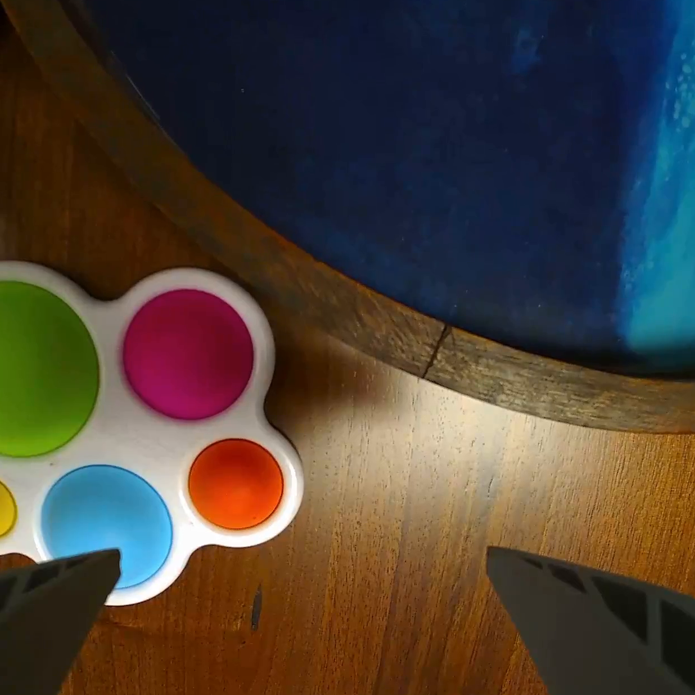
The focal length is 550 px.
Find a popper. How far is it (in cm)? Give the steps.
Pixel: (99, 433)
Edge pixels: (92, 297), (136, 604)
Apparent size = sqrt((136 - 92)^2 + (604 - 297)^2) = 310 px
Real size ≈ 11.1 cm
Depth = focal length * real size / apparent size = 550 * 11.1 / 310 = 19.7 cm
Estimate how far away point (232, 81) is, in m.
0.16
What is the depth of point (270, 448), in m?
0.19
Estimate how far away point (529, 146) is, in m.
0.16
